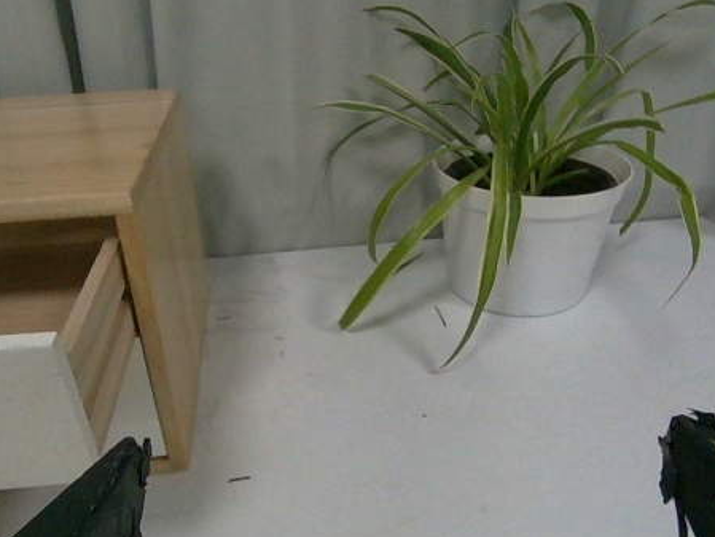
Question: What's the depth of the spot at <475, 372> in this frame? Measure in centimeters.
Answer: 54.8 cm

Question: In this picture, how far from the camera is the spot at <712, 303>? Measure in centimeters.
Answer: 64.3 cm

Question: Identify whichever of the spot at <351, 423> and the spot at <121, 292> lies farther from the camera.
Answer: the spot at <351, 423>

Question: quick q: the spot at <183, 34> farther from cam than the spot at <421, 507>?
Answer: yep

